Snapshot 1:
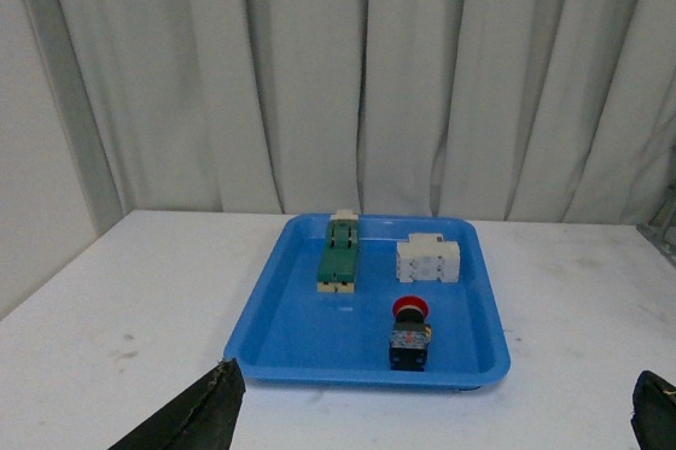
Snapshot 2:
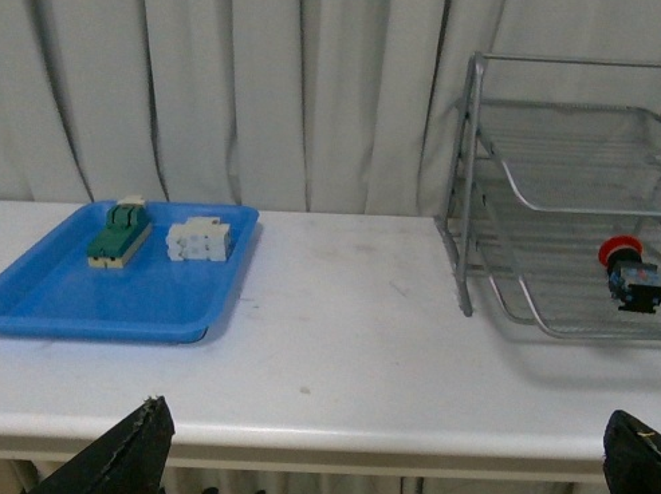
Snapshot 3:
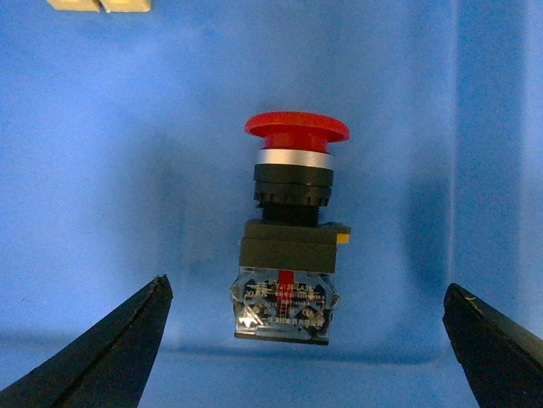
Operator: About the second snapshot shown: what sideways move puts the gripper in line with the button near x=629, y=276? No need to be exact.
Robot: My estimate is 10 inches to the right.
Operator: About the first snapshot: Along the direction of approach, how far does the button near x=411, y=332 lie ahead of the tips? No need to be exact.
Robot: About 12 inches.
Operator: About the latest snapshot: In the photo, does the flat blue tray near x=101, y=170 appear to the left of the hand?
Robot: yes
